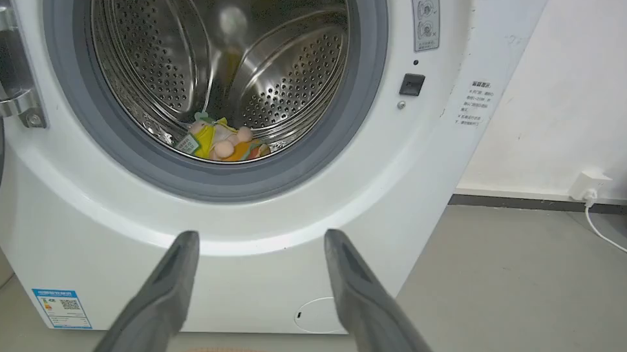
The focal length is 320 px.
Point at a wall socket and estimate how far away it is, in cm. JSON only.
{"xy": [591, 179], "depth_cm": 100.0}
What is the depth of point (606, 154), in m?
0.98
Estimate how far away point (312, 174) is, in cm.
40.4
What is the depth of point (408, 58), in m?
0.32
